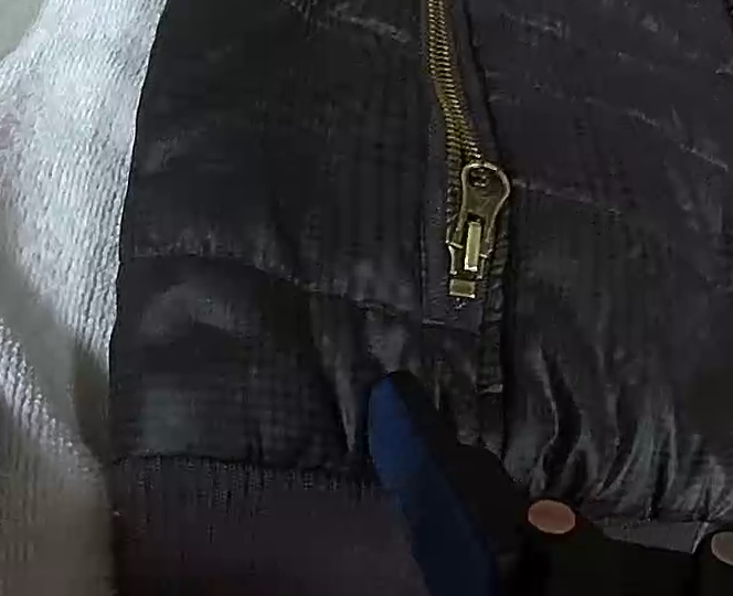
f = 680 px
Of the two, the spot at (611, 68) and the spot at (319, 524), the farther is the spot at (611, 68).
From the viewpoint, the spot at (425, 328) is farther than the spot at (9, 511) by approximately 3.1 cm.
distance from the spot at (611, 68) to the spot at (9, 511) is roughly 20.6 cm
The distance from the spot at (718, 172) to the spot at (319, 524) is 16.9 cm.
